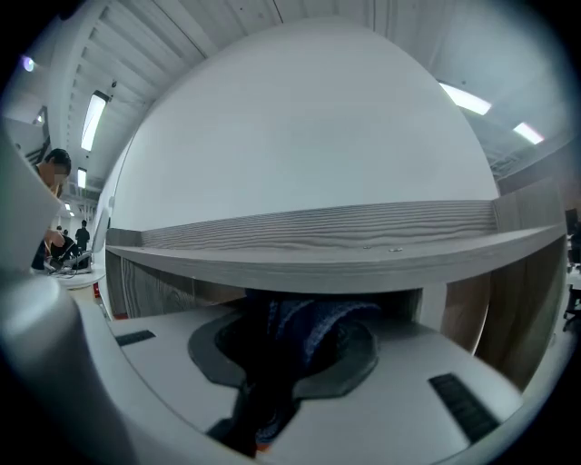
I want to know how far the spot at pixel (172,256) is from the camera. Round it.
about 0.09 m
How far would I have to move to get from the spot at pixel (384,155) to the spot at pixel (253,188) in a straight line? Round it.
about 0.21 m
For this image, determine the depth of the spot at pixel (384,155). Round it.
about 0.17 m
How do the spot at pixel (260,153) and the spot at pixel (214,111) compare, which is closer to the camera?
the spot at pixel (260,153)
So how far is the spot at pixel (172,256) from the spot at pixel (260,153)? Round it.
about 0.21 m
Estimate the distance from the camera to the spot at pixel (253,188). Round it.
about 0.22 m
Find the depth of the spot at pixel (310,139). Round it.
about 0.20 m
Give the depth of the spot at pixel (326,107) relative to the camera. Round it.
about 0.20 m
